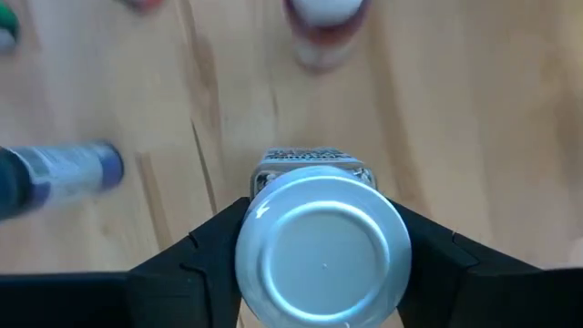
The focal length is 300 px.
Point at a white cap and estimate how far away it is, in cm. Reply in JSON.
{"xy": [322, 256], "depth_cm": 7.2}
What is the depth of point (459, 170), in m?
0.185
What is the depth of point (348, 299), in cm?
7.3
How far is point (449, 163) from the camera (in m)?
0.185
